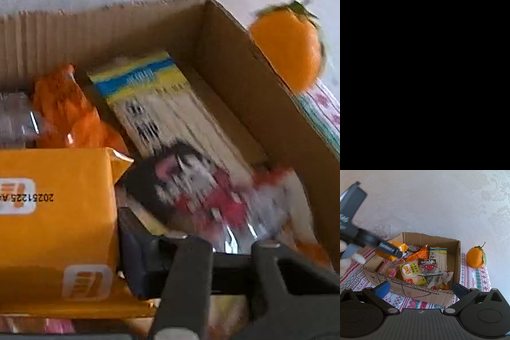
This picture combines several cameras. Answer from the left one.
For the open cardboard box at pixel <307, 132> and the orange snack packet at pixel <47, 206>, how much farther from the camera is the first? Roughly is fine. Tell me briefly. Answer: Approximately 14 cm.
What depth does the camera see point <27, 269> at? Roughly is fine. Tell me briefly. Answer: Estimated at 12 cm.
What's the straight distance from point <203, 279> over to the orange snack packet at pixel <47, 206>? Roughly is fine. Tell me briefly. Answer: 6 cm or so.
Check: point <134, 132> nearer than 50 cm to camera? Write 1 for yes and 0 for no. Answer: 1
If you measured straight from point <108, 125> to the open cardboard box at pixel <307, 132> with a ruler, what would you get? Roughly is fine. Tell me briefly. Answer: Roughly 13 cm in a straight line.
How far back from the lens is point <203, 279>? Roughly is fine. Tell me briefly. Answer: It's about 9 cm away.
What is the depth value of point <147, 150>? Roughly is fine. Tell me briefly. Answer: Estimated at 27 cm.
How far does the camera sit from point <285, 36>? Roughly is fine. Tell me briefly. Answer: Somewhere near 35 cm.
